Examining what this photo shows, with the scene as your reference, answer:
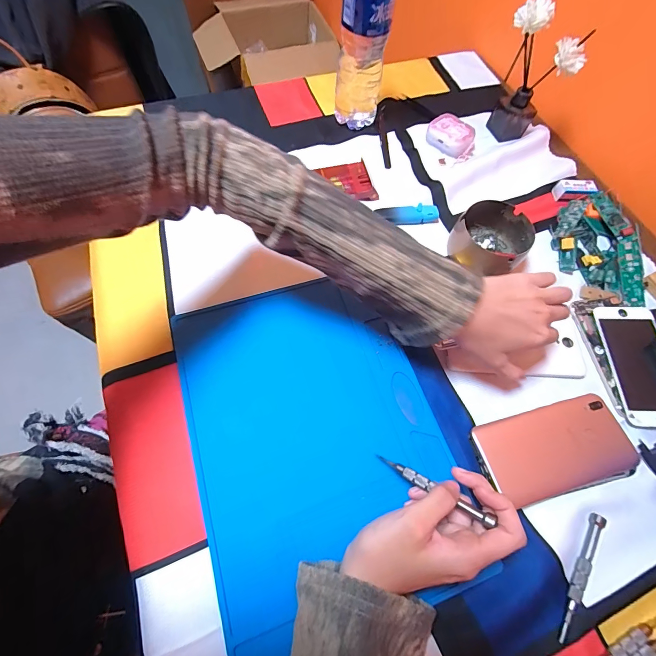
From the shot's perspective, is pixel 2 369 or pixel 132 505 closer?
pixel 132 505

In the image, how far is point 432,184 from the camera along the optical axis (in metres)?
0.461

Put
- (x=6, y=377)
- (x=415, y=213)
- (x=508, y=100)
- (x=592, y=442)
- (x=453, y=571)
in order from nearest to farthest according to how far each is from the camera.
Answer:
(x=453, y=571)
(x=592, y=442)
(x=415, y=213)
(x=508, y=100)
(x=6, y=377)

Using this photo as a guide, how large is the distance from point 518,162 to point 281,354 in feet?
1.463

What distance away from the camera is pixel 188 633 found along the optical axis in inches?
10.01

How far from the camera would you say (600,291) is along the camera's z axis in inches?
15.89

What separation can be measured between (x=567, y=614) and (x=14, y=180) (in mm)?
475

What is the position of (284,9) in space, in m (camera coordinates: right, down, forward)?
(-0.132, -0.967, 1.007)

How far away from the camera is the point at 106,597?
1.080ft

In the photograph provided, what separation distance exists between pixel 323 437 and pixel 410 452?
8.4 cm

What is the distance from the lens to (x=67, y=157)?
0.595 feet

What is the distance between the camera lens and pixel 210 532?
11.20 inches

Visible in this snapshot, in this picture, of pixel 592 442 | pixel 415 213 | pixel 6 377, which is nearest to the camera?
pixel 592 442

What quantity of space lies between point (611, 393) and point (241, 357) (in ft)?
1.305

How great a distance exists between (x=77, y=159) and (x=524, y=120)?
59.3cm

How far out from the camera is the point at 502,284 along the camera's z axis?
0.922 ft

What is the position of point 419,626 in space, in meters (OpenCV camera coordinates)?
(0.066, 0.214, 0.237)

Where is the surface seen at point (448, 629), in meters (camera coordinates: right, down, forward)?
(0.095, 0.236, 0.260)

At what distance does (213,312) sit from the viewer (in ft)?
1.198

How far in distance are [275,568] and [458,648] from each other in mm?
153

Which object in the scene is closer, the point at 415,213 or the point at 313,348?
the point at 313,348

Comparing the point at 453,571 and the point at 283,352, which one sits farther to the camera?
the point at 283,352

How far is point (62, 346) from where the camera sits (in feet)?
3.885
